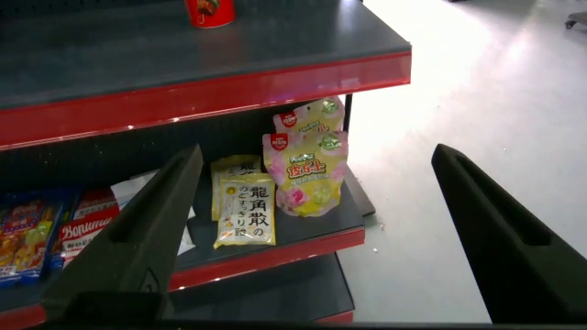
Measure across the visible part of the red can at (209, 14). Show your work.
Physical span ≈ 6.2 cm
Endpoints: (189, 14), (234, 14)
Apparent span = 234 - 189 = 45 px
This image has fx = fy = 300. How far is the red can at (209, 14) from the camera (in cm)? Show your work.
Distance from the camera = focal length * physical span / apparent span = 300 * 6.2 / 45 = 41.3 cm
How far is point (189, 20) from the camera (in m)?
0.46
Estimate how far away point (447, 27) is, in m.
2.57
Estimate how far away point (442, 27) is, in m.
2.56
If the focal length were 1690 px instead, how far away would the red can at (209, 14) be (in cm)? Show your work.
Distance from the camera = focal length * physical span / apparent span = 1690 * 6.2 / 45 = 232.8 cm
